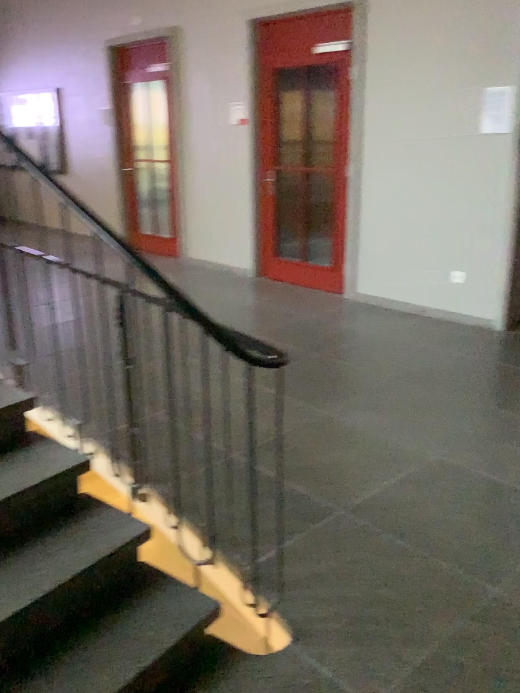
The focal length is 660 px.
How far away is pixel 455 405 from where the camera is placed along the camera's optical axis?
3.71 m

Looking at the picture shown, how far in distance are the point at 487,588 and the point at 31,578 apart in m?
1.49

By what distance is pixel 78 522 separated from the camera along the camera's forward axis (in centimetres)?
220

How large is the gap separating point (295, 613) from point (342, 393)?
1.86 meters

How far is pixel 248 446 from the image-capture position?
8.49ft

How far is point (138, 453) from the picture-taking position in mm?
3076

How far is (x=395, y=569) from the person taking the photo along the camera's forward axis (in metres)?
2.38

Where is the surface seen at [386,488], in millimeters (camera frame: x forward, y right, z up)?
(2909, 550, -616)

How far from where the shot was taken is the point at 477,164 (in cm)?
493

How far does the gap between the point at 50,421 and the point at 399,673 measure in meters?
2.39

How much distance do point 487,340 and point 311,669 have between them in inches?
131

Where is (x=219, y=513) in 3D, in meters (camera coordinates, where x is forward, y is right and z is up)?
(2.69, -0.16, -0.67)

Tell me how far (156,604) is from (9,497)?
1.81 ft

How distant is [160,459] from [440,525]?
4.17 feet

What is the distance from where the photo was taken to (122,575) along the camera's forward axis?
211 cm

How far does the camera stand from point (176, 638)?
191 centimetres

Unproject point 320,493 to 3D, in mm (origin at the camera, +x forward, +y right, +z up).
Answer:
(2866, 260, -635)

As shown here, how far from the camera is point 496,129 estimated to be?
478 cm
